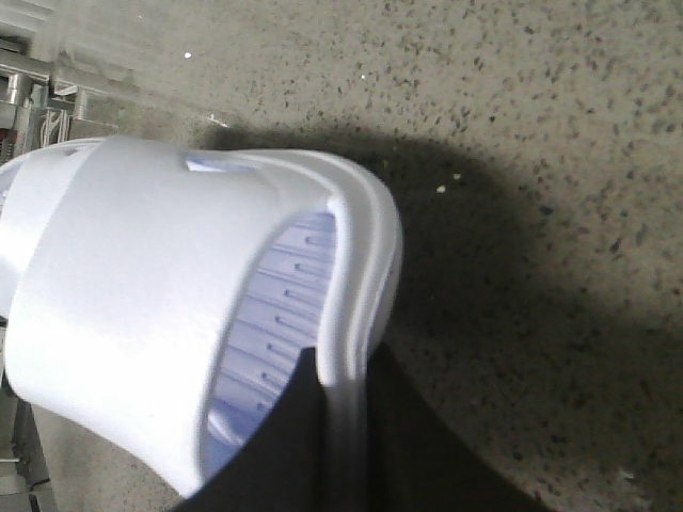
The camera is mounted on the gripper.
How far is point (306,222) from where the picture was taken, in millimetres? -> about 149mm
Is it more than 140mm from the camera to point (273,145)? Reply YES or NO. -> YES
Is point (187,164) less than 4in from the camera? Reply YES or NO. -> NO
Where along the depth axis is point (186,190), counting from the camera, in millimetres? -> about 163mm
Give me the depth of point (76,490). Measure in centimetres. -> about 47.9cm
